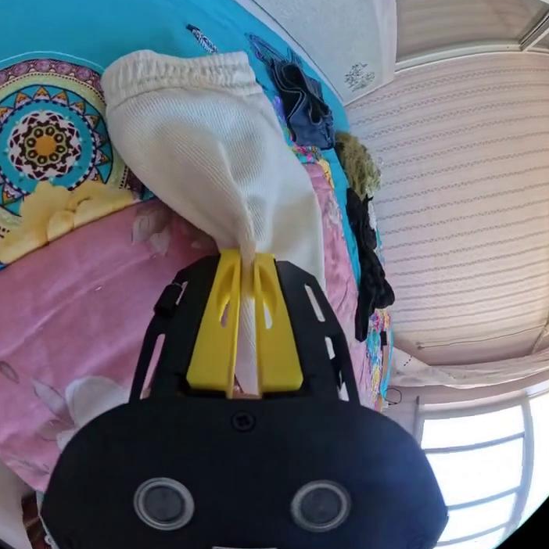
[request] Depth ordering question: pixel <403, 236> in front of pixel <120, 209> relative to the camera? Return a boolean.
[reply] False
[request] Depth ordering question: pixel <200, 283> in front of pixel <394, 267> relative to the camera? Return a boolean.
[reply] True
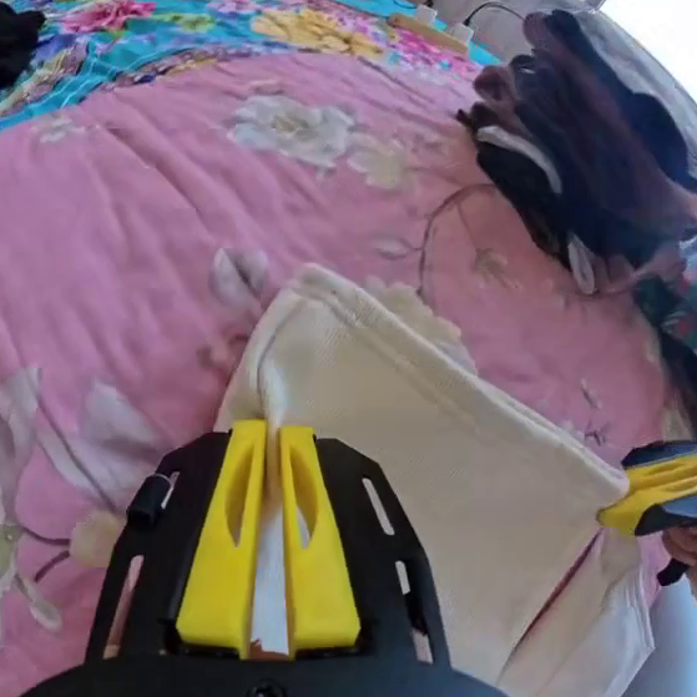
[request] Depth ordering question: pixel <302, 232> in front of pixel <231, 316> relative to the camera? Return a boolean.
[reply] False
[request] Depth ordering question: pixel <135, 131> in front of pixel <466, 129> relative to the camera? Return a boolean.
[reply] True
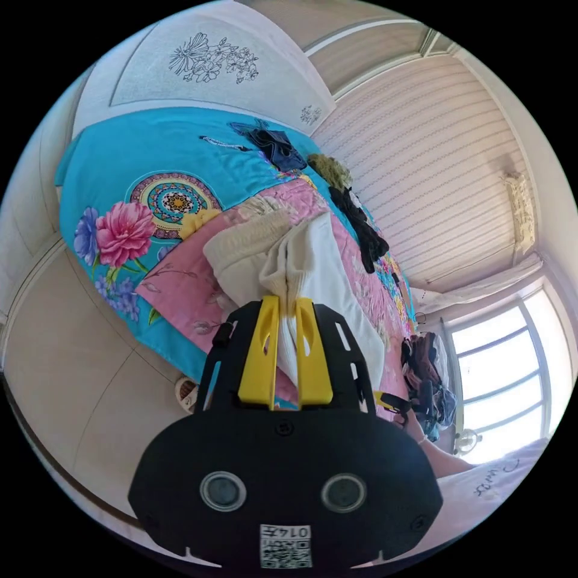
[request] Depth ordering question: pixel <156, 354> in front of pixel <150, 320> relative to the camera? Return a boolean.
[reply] False
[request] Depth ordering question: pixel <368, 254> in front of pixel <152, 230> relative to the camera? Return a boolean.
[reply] False
